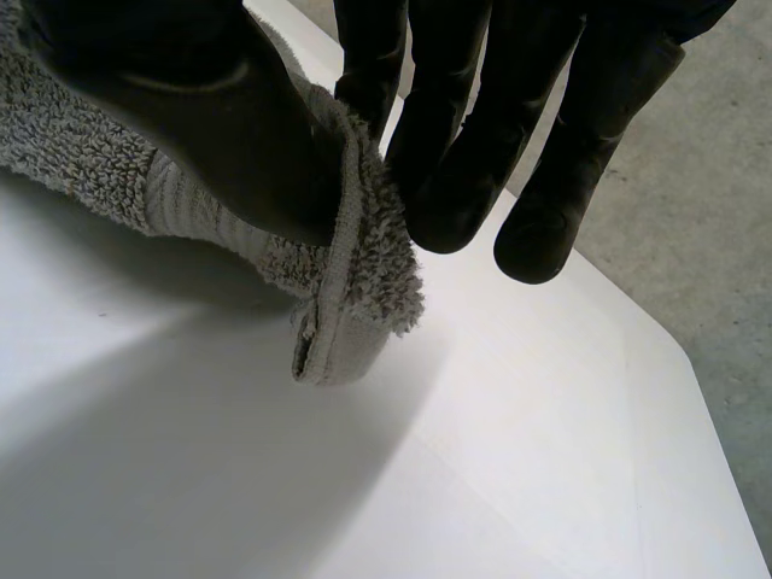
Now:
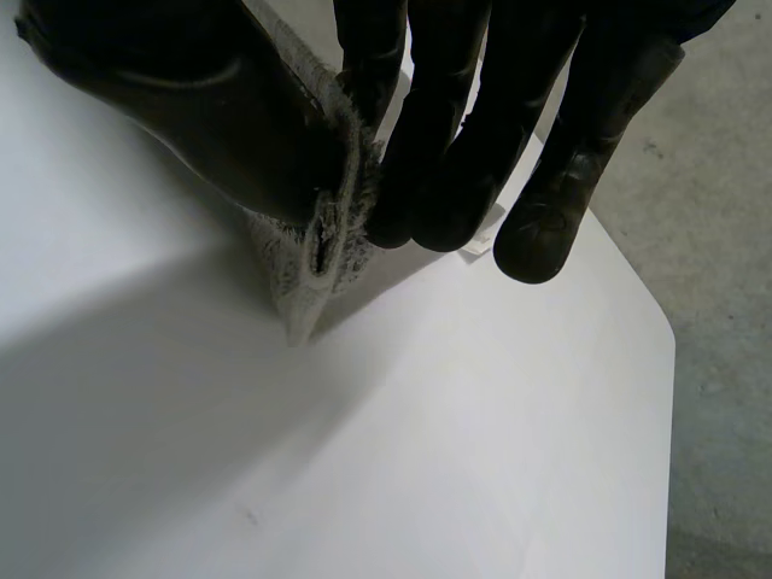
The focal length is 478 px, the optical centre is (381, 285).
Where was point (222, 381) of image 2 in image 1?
[241, 522]
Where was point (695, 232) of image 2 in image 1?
[677, 245]
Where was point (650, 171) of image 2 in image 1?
[618, 195]
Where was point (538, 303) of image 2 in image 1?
[558, 345]
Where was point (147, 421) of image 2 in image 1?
out of view
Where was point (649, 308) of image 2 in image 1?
[654, 329]
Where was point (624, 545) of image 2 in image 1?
out of view
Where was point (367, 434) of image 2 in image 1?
[433, 548]
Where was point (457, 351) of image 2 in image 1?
[499, 416]
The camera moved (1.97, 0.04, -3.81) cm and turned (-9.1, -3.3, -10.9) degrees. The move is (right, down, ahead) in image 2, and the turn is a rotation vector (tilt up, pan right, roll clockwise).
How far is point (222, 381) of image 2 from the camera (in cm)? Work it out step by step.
In image 1: (241, 522)
Lens distortion: small
With the camera's turn undone = (241, 522) rotated by (9.1, 3.3, 10.9) degrees = (245, 406)
Shift in y = 406 - 381 = 25 px
Pixels from centre = 406 - 285 = 121 px
Depth = (focal length * move down - pixels from centre * move ahead) / shift = (478 * 0.04 - 121 * (-3.81)) / 25 = (19.12 - (-461.01)) / 25 = 480.13 / 25 = 19.2 cm
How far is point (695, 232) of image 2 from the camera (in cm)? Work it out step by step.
In image 1: (677, 245)
Lens distortion: small
With the camera's turn undone = (677, 245) rotated by (9.1, 3.3, 10.9) degrees = (732, 228)
Shift in x = 732 - 695 = 37 px
Pixels from centre = 732 - 381 = 351 px
Depth = (focal length * move right - pixels from centre * move ahead) / shift = (478 * 1.97 - 351 * (-3.81)) / 37 = (941.66 - (-1337.31)) / 37 = 2278.97 / 37 = 61.6 cm
